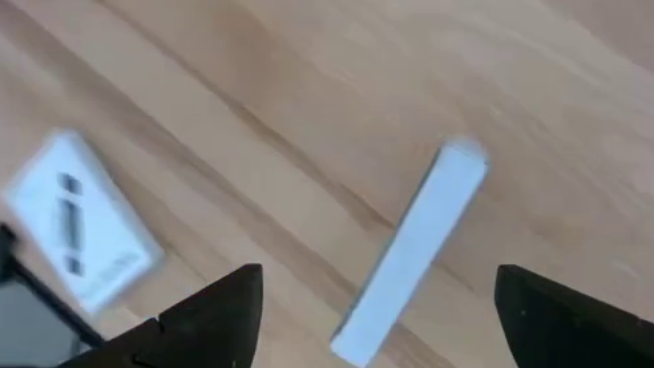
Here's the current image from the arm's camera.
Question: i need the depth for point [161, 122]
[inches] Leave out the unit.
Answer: 11.7

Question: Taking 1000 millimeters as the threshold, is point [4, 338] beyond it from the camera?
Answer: no

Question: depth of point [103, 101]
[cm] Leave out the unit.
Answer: 31.1

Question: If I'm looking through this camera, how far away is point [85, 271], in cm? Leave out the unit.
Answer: 32.0

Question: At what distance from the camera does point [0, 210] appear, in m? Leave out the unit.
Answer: 0.364

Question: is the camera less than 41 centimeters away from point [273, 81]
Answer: yes

